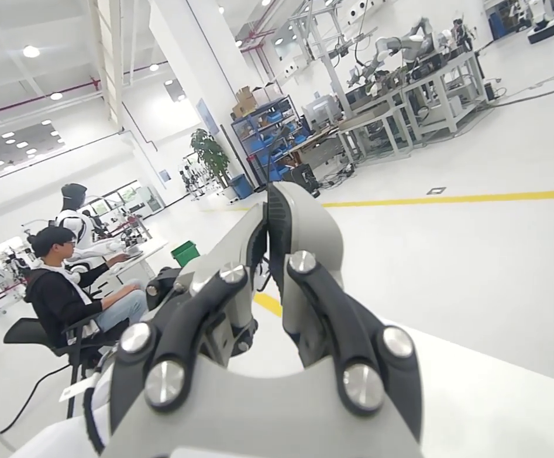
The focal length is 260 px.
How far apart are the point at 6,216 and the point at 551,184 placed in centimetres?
774.5

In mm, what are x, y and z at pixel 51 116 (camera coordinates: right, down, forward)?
(-5023, -2502, 5339)

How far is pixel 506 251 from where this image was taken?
4.788ft

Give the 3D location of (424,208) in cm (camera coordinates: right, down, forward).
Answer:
(119.2, -17.8, 215.9)

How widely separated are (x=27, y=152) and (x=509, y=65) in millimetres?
9421

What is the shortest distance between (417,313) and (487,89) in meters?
3.881

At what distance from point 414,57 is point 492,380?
3.838m

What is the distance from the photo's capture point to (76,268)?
230.8 centimetres

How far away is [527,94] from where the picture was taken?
3206mm

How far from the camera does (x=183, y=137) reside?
6225mm

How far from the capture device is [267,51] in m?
6.162

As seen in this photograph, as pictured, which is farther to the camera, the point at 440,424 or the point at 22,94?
the point at 22,94

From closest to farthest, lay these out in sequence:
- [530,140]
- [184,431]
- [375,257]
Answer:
[184,431] → [375,257] → [530,140]

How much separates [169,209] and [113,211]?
118.6cm

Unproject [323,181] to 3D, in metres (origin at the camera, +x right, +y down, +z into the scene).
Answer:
(0.710, -0.759, 4.058)

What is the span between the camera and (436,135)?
3480 millimetres

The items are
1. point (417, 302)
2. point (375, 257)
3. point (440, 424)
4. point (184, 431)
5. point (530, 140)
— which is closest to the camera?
point (184, 431)

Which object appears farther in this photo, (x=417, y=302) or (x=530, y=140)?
(x=530, y=140)

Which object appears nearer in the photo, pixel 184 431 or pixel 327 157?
pixel 184 431

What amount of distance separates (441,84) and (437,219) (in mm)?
2142

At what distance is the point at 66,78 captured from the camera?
207.44 inches

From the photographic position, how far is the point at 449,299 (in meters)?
1.382

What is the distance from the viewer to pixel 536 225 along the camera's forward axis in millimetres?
1508
